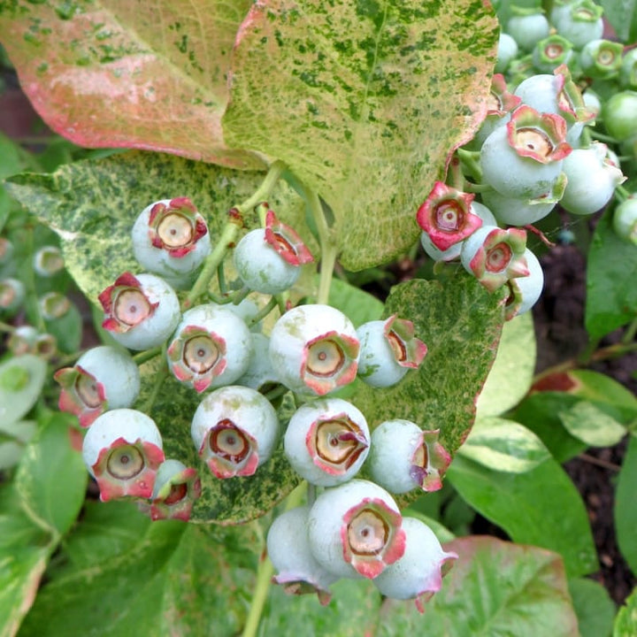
The berry cluster at 249,413 is at a depth of 13.2 cm.
The straight-line distance between the mottled leaf at 119,202 and the blueberry plant stem at 233,232 is 2.7 cm.
The width of the unripe blueberry at 356,530 is 1.1 cm.
Relative to the camera, the unripe blueberry at 356,530 sits at a depth of 12.8 cm.
